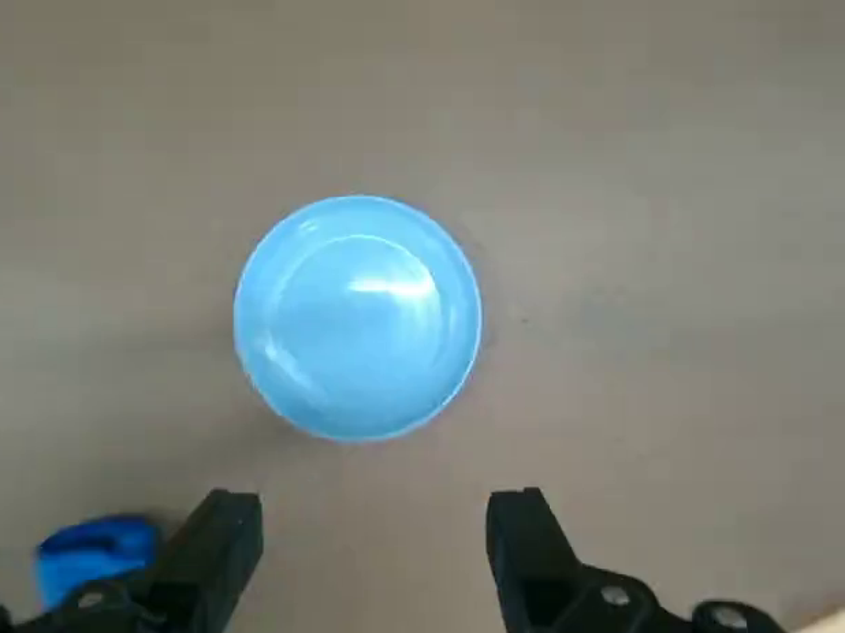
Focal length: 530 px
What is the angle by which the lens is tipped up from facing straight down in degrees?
6
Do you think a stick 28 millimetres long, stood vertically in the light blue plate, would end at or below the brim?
no
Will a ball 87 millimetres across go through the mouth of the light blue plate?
yes
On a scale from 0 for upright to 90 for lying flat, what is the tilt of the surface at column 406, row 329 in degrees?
89
